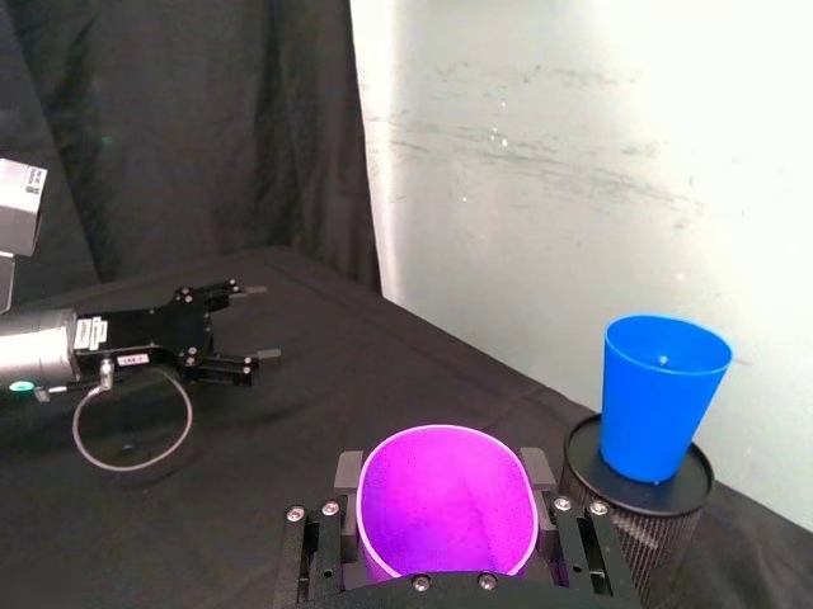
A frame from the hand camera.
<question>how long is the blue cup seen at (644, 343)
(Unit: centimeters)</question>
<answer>9.5</answer>
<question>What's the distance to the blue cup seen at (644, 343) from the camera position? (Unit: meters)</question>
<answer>0.299</answer>
